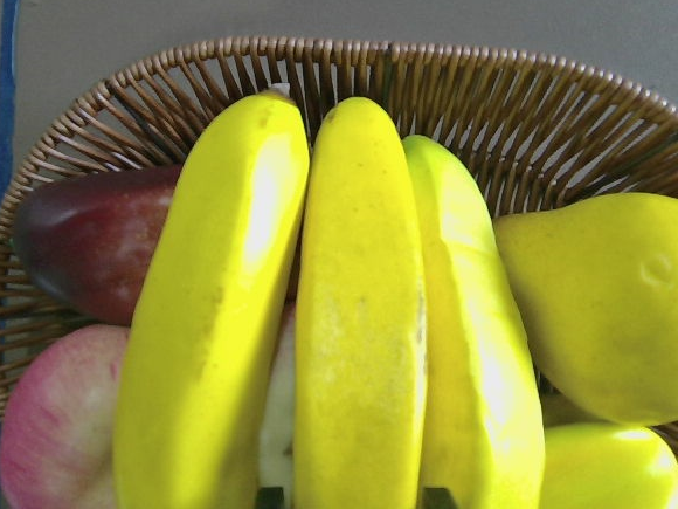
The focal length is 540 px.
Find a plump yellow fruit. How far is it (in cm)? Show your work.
Pixel: (590, 263)
Opposite edges: (586, 199), (586, 410)
Apparent size = 410 - 199 = 211 px
Physical size ≈ 7.1 cm
Depth = focal length * physical size / apparent size = 540 * 7.1 / 211 = 18.2 cm
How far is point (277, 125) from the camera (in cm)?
16.9
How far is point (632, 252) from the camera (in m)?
0.164
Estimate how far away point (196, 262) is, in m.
0.153
